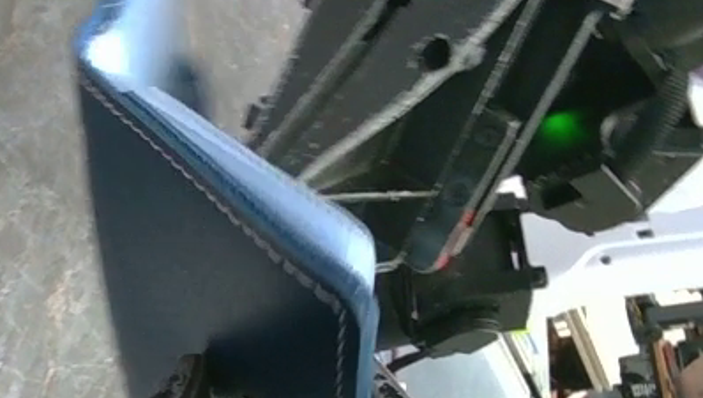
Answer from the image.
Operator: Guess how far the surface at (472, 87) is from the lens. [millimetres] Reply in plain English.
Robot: The camera sees the surface at (472, 87) at a depth of 202 mm.
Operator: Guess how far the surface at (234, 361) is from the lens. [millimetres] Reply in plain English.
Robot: The camera sees the surface at (234, 361) at a depth of 128 mm.
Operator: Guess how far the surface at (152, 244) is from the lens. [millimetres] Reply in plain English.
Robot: The camera sees the surface at (152, 244) at a depth of 135 mm.
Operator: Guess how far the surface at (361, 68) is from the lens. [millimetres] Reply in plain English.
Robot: The camera sees the surface at (361, 68) at a depth of 183 mm.
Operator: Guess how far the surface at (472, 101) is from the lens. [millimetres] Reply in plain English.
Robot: The camera sees the surface at (472, 101) at a depth of 203 mm.
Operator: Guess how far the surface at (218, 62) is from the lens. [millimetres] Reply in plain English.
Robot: The camera sees the surface at (218, 62) at a depth of 513 mm.
